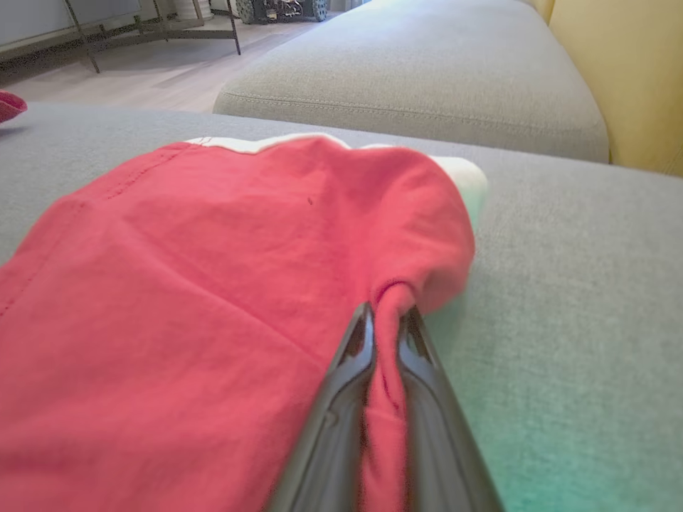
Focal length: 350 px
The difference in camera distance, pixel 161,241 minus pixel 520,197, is -2.8in.
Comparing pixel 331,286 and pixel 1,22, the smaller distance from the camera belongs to pixel 331,286.
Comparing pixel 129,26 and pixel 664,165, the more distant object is pixel 129,26.
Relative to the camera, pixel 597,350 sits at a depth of 4.4in.
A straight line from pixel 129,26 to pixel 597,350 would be 122.4in long.
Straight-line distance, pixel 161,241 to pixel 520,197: 7.0in.
